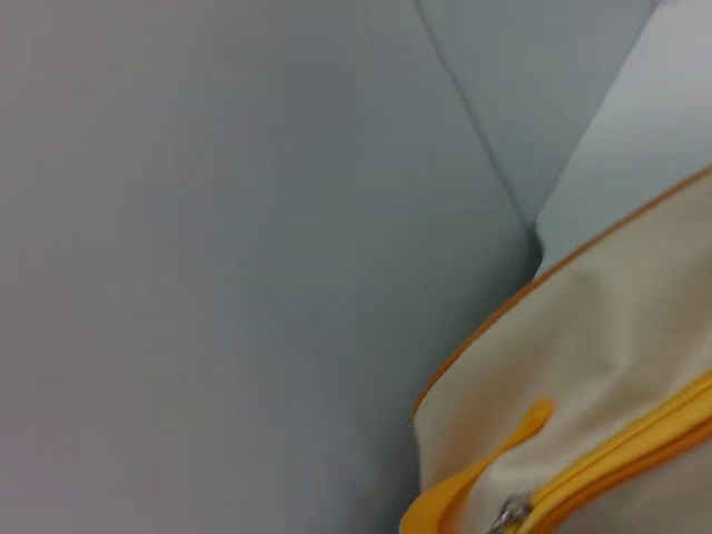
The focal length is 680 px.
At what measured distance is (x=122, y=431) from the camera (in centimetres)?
28.3

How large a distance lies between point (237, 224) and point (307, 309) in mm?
62

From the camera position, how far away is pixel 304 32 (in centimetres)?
35.5

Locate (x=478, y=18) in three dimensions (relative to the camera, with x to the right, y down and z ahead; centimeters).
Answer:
(9.2, -17.9, 48.5)

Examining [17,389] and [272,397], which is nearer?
[17,389]

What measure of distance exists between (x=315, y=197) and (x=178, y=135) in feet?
0.279

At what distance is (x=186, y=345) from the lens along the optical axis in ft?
0.989

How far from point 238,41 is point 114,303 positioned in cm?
13.8

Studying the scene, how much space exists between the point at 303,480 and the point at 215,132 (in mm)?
180

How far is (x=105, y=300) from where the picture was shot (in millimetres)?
276

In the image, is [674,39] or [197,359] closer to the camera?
[197,359]

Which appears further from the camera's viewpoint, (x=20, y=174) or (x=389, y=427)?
(x=389, y=427)

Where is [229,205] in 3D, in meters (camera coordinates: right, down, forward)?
(-0.056, -0.031, 0.320)

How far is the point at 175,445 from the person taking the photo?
0.299 meters

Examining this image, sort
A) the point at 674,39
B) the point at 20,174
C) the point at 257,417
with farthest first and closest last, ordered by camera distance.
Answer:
the point at 674,39 → the point at 257,417 → the point at 20,174

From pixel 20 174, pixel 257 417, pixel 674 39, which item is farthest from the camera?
pixel 674 39

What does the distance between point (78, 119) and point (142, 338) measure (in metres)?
0.092

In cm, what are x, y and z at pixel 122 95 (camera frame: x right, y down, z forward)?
(-9.3, -7.2, 28.2)

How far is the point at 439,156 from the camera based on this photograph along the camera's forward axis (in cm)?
44.3

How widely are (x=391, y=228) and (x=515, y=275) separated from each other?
0.487 ft

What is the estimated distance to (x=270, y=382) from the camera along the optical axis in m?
0.336

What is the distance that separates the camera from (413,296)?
419 mm

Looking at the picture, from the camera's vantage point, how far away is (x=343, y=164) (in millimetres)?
375
